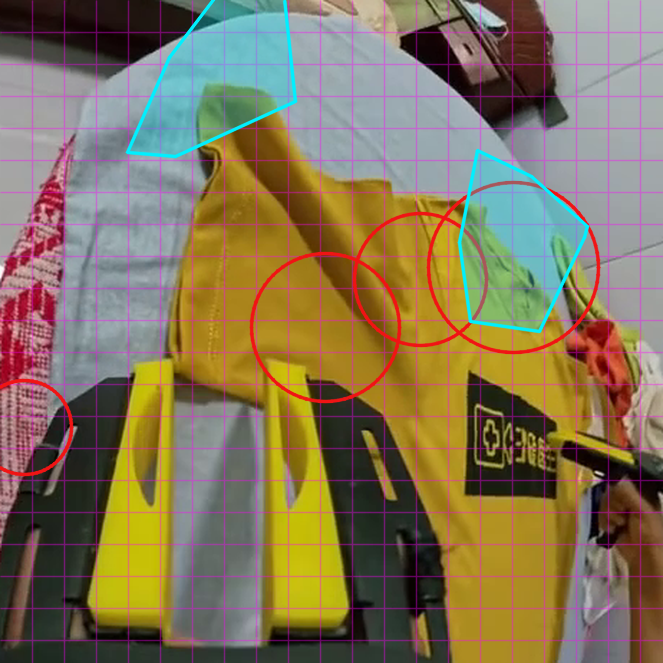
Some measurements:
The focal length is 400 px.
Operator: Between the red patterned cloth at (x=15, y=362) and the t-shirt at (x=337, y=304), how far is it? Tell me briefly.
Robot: Roughly 0.186 m in a straight line.
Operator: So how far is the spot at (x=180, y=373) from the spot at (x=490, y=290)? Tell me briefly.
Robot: approx 0.383 m
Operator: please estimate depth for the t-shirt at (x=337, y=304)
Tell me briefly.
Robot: Depth: 0.258 m.
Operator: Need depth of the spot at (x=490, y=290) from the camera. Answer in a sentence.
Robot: The depth is 0.454 m.
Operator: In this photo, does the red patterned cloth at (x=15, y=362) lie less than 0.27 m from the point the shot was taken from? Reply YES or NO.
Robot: YES
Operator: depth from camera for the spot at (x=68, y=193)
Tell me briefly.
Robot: About 0.153 m.
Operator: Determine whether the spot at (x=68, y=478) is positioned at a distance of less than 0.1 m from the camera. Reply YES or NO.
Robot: YES
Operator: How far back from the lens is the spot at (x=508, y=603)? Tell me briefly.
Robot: 0.372 m.
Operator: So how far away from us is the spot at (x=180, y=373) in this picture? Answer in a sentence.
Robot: I'd say 0.168 m.
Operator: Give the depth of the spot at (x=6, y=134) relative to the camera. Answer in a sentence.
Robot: It's 0.797 m away.
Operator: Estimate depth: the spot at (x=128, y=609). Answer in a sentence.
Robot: I'd estimate 0.050 m.
